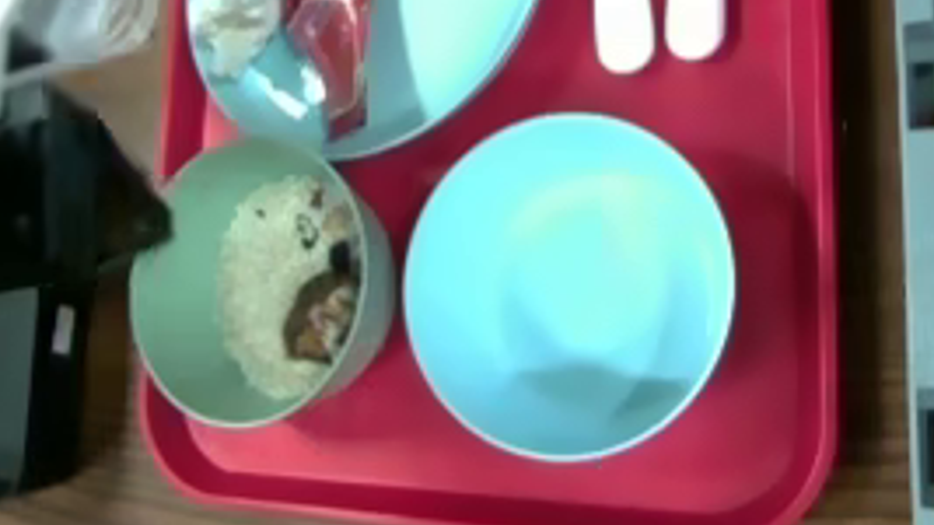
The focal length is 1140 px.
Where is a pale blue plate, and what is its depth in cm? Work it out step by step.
Position in the image: (568, 292)
Opposite edges: (568, 117), (568, 460)
Apparent size = 460 - 117 = 343 px
Actual size ≈ 11.9 cm
Distance = focal length * actual size / apparent size = 1140 * 11.9 / 343 = 39.6 cm
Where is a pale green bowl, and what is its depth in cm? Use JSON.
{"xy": [194, 369], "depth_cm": 50.0}
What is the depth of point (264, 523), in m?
0.491
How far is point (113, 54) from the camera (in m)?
0.586
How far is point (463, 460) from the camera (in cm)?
44.6
